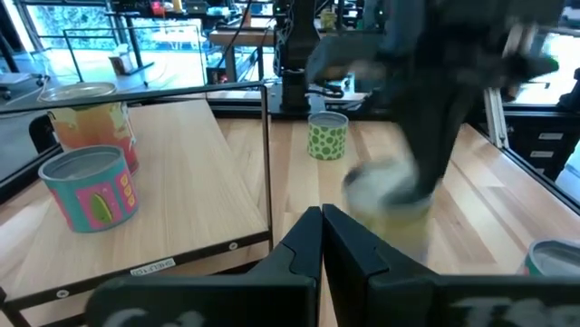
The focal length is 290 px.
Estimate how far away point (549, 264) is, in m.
0.24
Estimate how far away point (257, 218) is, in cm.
28.5
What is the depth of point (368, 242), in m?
0.07
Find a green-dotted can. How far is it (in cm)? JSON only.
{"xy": [327, 123], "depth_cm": 46.4}
